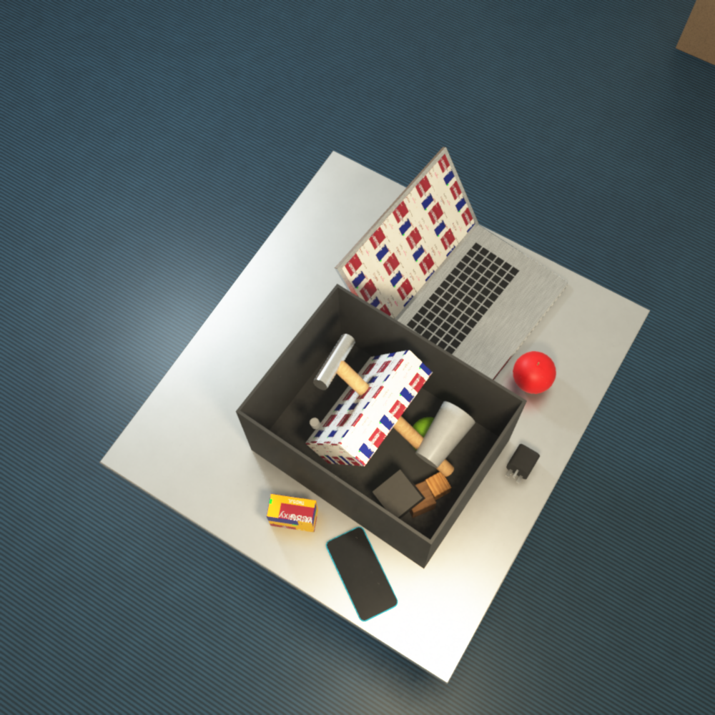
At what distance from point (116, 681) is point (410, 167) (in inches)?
68.67

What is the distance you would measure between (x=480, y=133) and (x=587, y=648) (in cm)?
162.3

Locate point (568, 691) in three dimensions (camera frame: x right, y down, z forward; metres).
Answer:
(0.530, 0.842, 2.275)

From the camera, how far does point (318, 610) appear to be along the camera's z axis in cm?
236.3

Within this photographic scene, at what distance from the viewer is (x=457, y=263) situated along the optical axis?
1892mm

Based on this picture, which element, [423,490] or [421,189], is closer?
[423,490]

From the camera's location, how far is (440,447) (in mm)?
1616

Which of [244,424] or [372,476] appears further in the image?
[372,476]

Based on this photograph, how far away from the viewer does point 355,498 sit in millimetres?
1524

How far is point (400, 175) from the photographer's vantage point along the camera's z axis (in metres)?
2.894

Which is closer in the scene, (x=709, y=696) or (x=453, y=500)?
(x=453, y=500)

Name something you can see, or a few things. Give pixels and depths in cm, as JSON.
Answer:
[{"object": "block", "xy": [438, 485], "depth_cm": 167.7}, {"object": "cup", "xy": [444, 434], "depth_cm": 161.8}]

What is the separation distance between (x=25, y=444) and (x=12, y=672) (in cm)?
61.3

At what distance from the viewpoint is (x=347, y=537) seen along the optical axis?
167.2 cm

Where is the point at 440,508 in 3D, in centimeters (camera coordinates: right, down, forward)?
(15.5, 28.4, 169.6)

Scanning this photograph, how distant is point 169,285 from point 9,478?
0.721 meters

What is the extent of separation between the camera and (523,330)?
72.01 inches

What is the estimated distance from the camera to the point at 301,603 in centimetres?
237.0
